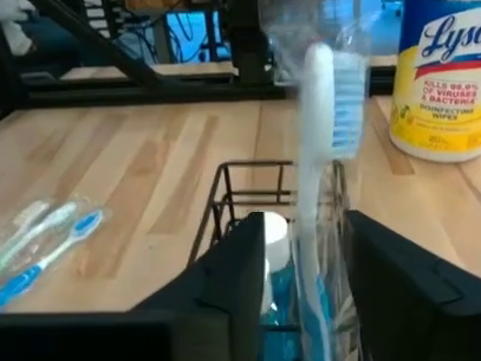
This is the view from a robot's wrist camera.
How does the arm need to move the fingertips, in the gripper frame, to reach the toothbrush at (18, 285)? 7.9 inches left / 5.1 inches down / 5.5 inches forward
